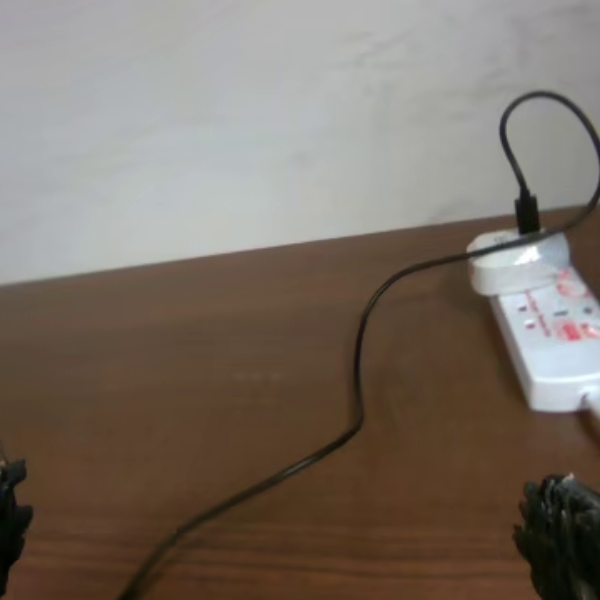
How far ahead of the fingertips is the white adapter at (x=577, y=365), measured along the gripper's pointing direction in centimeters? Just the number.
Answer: 20.8
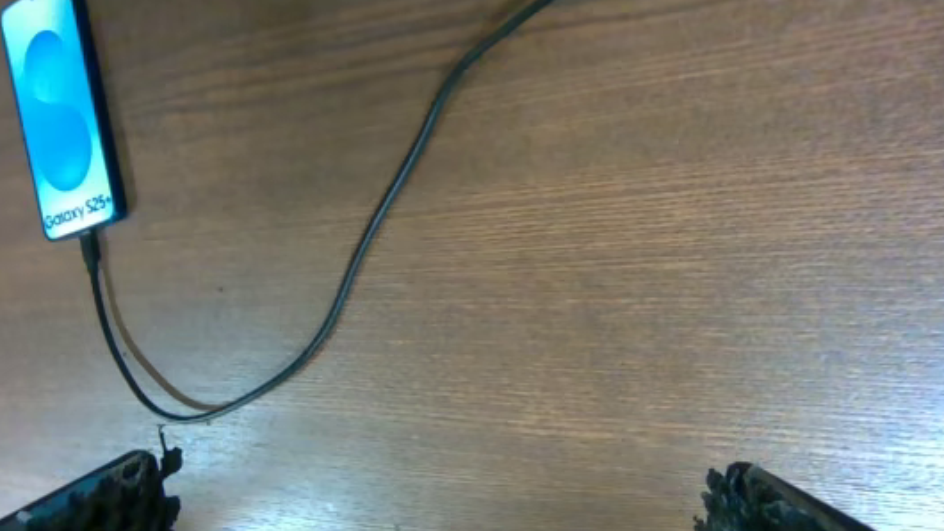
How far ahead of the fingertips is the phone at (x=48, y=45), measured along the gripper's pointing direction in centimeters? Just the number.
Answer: 32.4
